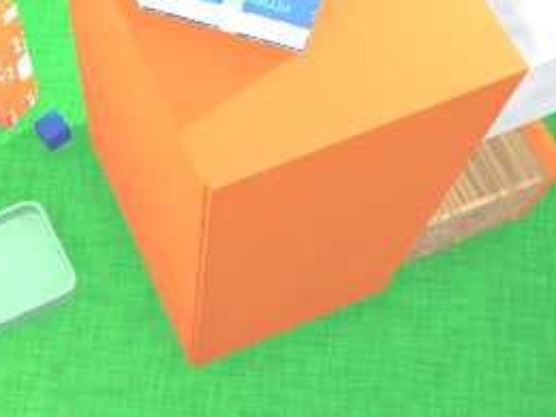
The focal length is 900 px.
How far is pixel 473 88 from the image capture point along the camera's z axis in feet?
2.421

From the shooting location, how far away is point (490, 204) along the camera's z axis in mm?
1146

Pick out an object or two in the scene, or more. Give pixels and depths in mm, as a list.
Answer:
- tray [9, 266]: 1169 mm

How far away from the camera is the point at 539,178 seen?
1.155 metres

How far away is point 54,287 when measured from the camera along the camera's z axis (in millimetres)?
1164

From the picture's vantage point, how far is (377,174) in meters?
0.808

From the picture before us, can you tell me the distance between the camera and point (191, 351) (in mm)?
1087

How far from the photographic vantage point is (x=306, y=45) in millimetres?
739

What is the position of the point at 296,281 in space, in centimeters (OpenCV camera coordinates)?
(2.0, 8.0, 99.3)

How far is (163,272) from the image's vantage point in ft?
3.463
